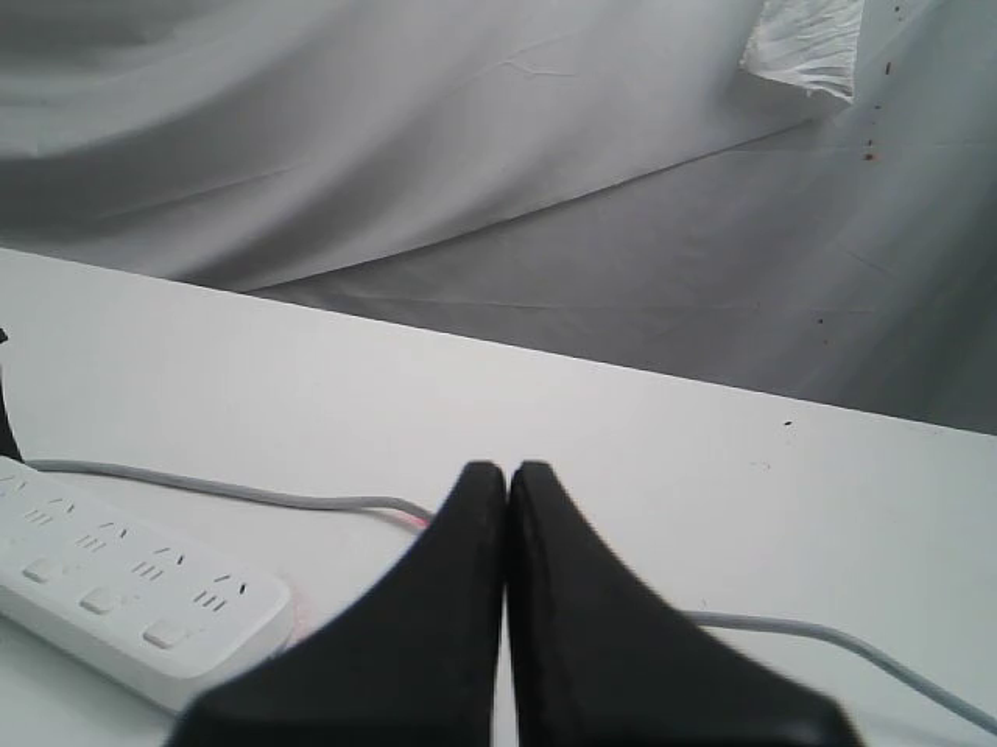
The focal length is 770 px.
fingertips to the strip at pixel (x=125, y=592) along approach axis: 21 cm
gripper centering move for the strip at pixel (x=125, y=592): left by 18 cm; down by 17 cm
